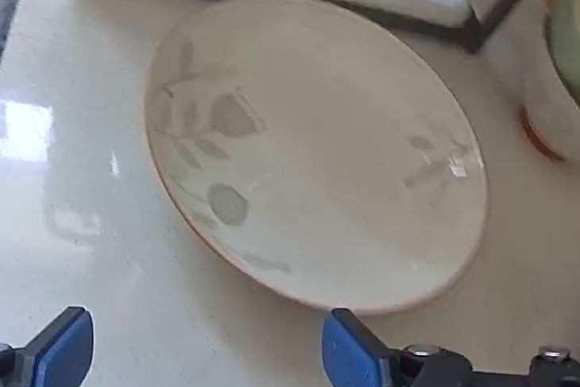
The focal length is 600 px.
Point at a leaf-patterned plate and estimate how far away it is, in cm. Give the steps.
Position in the image: (304, 140)
Edge pixels: (160, 43), (469, 260)
Apparent size = sqrt((469 - 160)^2 + (260 - 43)^2) = 378 px
True size: about 18.4 cm
Depth = focal length * true size / apparent size = 600 * 18.4 / 378 = 29.2 cm
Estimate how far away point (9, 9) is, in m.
0.313
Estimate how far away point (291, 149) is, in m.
0.309
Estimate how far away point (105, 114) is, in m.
0.295
